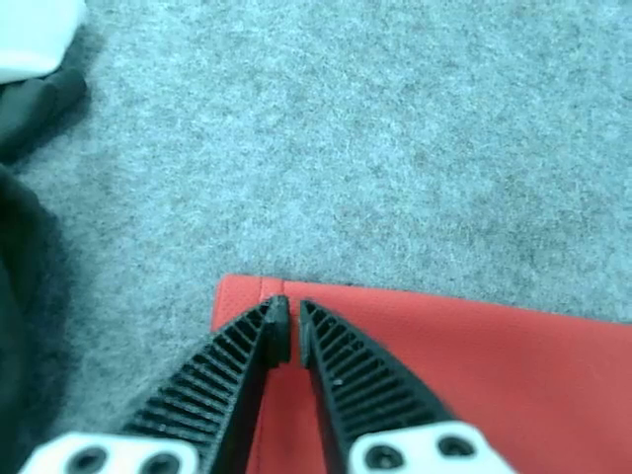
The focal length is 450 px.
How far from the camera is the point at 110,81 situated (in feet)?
0.540

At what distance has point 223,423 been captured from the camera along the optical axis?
0.082 meters

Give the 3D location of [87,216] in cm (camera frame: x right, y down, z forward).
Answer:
(-7.2, -0.5, 14.9)

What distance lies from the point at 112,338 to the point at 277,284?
53mm

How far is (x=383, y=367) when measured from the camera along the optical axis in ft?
0.310

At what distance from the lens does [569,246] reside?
15.9cm

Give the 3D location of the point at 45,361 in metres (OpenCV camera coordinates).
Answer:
(-0.077, 0.039, 0.135)

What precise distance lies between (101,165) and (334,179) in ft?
0.264

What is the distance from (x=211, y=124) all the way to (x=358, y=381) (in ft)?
0.356

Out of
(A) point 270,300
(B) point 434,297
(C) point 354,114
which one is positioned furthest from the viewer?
(C) point 354,114

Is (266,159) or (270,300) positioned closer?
(270,300)

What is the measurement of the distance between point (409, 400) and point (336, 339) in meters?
0.026

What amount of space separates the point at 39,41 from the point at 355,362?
0.476 feet

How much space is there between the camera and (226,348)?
106 mm

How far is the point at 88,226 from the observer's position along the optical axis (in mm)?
148

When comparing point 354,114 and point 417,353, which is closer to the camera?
point 417,353

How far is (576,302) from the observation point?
0.153 m

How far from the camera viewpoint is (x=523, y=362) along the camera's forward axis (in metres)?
0.141

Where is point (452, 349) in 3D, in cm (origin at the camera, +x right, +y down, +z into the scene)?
(4.5, 3.5, 13.7)

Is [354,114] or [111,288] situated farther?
[354,114]

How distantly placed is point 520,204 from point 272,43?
0.111 metres

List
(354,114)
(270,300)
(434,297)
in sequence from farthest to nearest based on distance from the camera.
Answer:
(354,114)
(434,297)
(270,300)

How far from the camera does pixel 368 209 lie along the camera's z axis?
0.514ft
